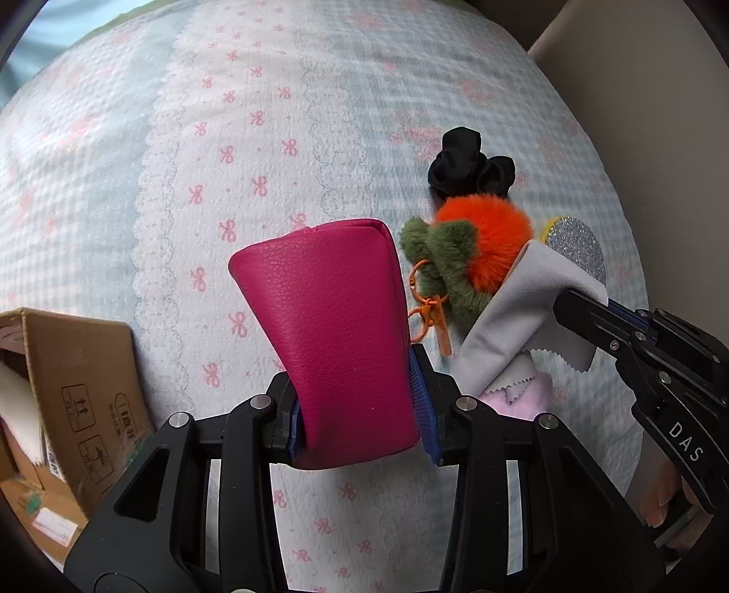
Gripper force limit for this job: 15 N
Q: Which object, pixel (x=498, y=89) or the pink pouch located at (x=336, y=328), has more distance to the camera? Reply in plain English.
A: Pixel (x=498, y=89) is further away.
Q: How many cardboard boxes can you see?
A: One
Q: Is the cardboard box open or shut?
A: Open
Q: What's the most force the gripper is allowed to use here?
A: 15 N
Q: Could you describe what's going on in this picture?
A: A black gripper holds a deep pink, leather-look pouch above a surface covered in pale fabric with bows, lace and checks. Beside it are a fluffy orange and green item with an orange clip, a black bunched fabric item and some cloths, one of them grey and held by another gripper at the right. A cardboard box sits at the lower left.
